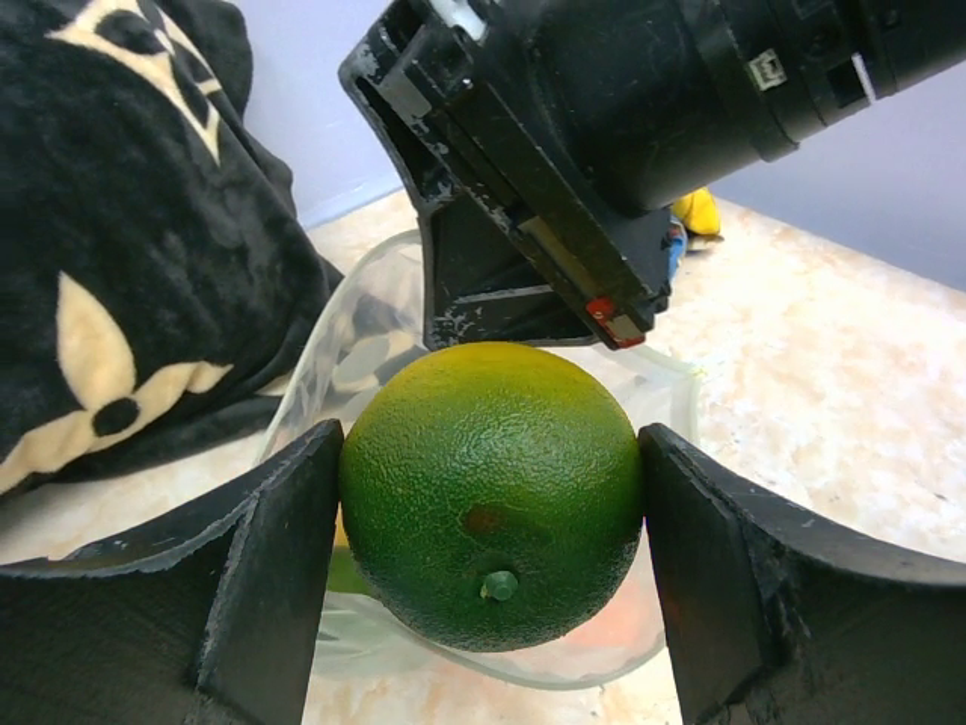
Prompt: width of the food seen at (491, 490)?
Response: 6.4cm

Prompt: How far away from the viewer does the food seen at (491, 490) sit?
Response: 11.2cm

